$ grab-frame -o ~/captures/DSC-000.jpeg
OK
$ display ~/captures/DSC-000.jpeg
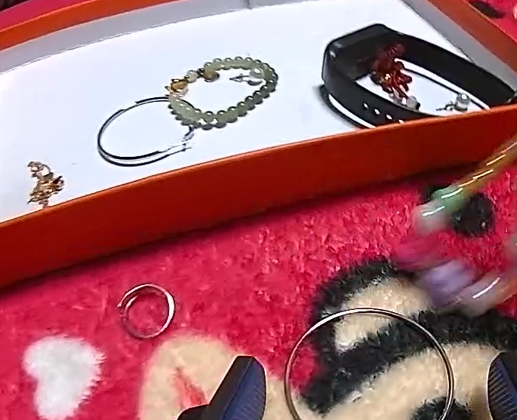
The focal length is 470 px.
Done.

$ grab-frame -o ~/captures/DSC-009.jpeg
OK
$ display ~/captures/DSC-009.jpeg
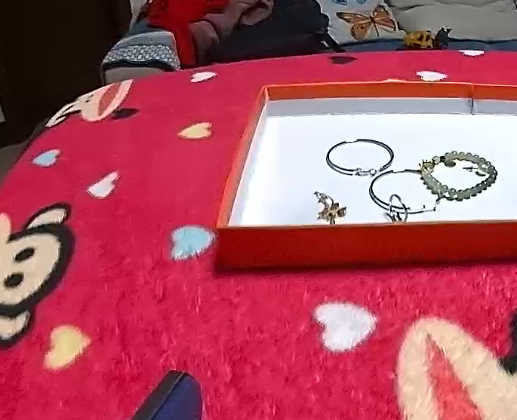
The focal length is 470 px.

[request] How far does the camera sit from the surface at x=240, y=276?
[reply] 26.4cm
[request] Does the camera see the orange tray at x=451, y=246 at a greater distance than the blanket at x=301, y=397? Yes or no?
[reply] Yes
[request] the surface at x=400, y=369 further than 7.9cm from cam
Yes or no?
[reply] Yes
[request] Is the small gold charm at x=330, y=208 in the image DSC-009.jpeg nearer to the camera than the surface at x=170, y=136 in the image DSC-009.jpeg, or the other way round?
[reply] The small gold charm at x=330, y=208 in the image DSC-009.jpeg
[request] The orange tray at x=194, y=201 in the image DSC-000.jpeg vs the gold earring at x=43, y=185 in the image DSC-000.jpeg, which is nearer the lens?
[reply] The orange tray
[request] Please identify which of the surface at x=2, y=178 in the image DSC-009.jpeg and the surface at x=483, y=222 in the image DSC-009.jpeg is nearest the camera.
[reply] The surface at x=483, y=222 in the image DSC-009.jpeg
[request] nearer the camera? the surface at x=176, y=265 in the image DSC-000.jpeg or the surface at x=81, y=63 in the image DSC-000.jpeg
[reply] The surface at x=176, y=265 in the image DSC-000.jpeg
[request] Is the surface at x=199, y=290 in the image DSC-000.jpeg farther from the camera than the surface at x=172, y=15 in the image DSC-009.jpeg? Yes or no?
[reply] No
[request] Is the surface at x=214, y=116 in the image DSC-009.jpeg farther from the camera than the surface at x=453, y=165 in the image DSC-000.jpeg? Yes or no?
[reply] Yes
